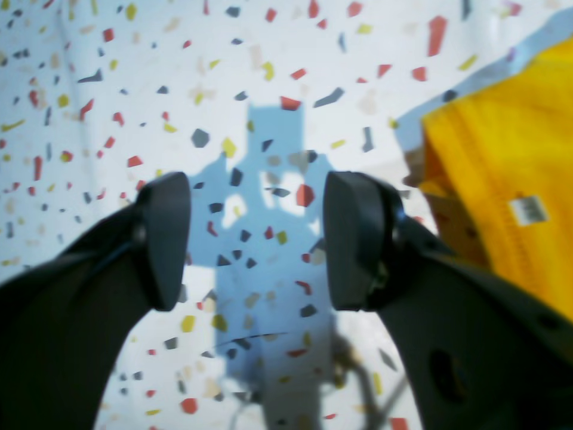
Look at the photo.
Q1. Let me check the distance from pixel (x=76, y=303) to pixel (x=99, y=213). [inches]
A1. 8.4

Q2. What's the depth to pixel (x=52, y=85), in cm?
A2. 25.9

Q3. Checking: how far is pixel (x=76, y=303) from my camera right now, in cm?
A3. 6.3

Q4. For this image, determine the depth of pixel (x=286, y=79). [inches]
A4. 8.1

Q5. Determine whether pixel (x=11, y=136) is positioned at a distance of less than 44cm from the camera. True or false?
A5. True.

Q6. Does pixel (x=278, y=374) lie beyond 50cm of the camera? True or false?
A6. False.

